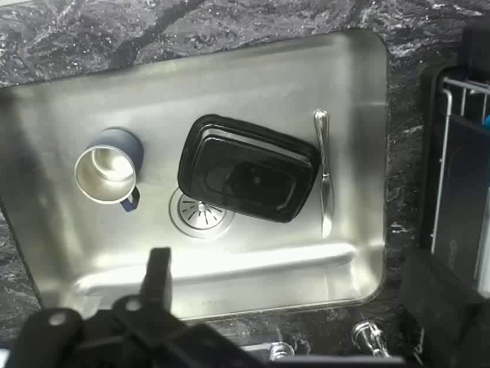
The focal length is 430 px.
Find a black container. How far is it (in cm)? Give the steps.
Location: (248, 167)
Opposite edges: (183, 149), (311, 188)
Apparent size = sqrt((311 - 183)^2 + (188 - 149)^2) = 134 px
Real size: about 21.9 cm
Depth = focal length * real size / apparent size = 430 * 21.9 / 134 = 70.3 cm
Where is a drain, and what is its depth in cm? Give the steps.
Location: (201, 220)
Opposite edges: (169, 206), (225, 229)
Apparent size = sqrt((225 - 169)^2 + (229 - 206)^2) = 61 px
Real size: about 11.0 cm
Depth = focal length * real size / apparent size = 430 * 11.0 / 61 = 77.5 cm
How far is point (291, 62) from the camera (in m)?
0.651
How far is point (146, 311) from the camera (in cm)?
11.2
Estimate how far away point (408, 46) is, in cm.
50.7
